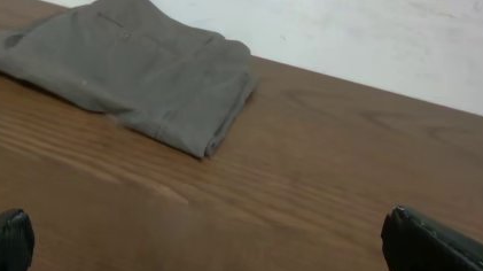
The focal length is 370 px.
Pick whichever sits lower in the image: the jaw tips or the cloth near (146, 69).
The jaw tips.
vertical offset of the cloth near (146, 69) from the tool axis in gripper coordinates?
94 mm down.
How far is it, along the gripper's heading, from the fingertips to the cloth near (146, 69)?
About 344 mm.
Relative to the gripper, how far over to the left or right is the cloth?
75 mm to the left.
